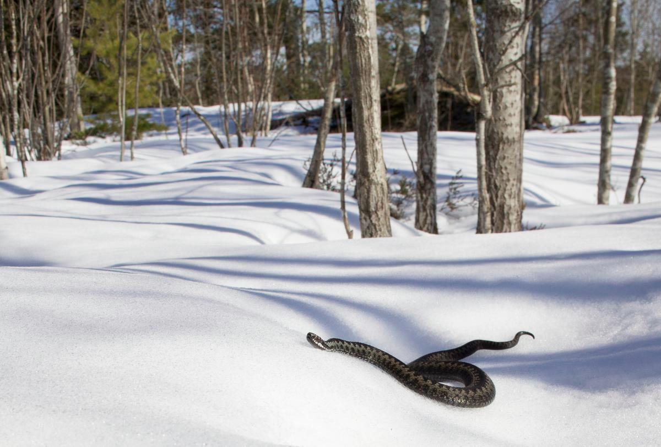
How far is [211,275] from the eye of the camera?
2766mm

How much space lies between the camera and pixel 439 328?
2363 mm

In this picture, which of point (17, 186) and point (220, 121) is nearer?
point (17, 186)

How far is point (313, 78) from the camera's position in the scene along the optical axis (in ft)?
70.1

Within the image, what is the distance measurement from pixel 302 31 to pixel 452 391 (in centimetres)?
1968

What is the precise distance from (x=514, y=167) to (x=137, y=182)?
4.46m

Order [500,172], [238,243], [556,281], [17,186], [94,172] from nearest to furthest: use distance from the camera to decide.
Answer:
[556,281] → [238,243] → [500,172] → [17,186] → [94,172]

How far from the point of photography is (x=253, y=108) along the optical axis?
12555 mm

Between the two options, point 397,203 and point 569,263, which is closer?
point 569,263

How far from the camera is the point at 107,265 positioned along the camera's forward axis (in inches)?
127

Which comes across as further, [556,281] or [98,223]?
[98,223]

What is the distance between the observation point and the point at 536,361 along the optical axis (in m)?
2.11

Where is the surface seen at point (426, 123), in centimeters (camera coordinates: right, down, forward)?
(106, -109, 566)

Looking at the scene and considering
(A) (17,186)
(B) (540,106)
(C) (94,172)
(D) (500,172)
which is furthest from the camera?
(B) (540,106)

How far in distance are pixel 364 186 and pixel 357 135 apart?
42 cm

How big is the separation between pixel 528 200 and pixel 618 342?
217 inches

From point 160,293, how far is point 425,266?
146 centimetres

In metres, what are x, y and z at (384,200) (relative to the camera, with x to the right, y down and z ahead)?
(0.46, -0.20, 4.39)

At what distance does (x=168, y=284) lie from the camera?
2.20 m

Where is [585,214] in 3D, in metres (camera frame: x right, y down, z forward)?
(2.90, -0.11, 5.86)

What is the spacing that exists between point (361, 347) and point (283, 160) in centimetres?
645

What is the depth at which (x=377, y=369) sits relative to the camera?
6.28 feet

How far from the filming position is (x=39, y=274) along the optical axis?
216 centimetres
